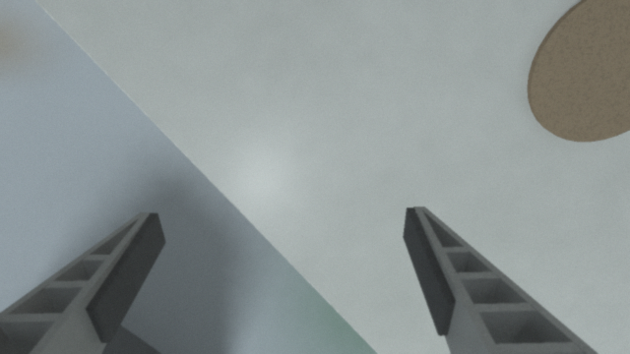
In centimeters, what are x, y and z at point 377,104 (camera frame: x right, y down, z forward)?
(3.6, -4.2, 20.7)

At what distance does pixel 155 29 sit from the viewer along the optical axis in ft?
0.614

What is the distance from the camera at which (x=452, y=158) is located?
0.224 meters

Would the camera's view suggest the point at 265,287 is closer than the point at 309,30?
No

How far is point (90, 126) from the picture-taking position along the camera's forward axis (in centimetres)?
102.9

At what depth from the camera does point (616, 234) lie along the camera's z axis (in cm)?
25.3

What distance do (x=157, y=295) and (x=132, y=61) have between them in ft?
4.449

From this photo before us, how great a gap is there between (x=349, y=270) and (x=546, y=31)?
192 mm

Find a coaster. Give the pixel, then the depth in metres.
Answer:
[584, 73], 0.195 metres

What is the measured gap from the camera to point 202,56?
0.194 metres

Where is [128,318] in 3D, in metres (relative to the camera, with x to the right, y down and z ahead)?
(-0.733, 0.555, 1.408)

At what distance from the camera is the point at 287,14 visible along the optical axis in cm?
18.4

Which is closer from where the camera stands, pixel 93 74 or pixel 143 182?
pixel 93 74

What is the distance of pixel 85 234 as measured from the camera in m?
1.213

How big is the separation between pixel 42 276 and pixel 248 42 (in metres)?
1.528

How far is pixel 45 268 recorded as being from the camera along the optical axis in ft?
4.215

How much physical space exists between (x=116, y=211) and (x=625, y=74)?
128.3 centimetres

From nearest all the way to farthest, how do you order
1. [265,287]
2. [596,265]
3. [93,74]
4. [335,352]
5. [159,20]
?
[159,20] < [596,265] < [93,74] < [265,287] < [335,352]
